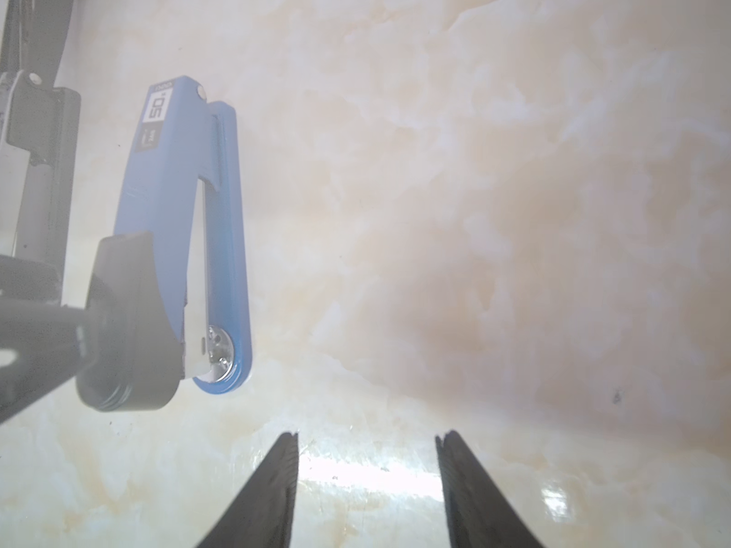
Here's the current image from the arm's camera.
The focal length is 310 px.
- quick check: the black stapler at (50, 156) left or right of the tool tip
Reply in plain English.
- Left, that's it.
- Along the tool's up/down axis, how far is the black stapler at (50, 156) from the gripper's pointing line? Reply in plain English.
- Jog 2.4 in up.
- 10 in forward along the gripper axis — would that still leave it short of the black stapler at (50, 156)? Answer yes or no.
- no
